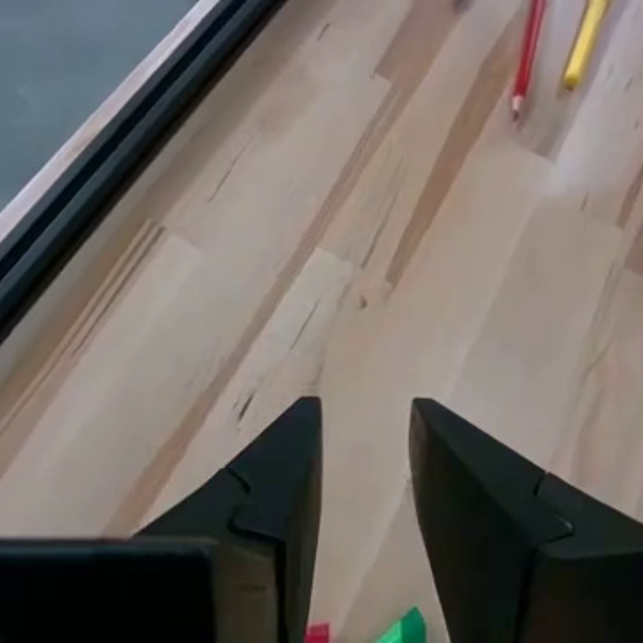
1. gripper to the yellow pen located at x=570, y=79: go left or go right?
That's right.
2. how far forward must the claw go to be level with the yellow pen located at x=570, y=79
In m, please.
It's 0.268 m.
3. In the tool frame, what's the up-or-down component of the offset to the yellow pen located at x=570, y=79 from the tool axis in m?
Moving 0.076 m up aligns it.
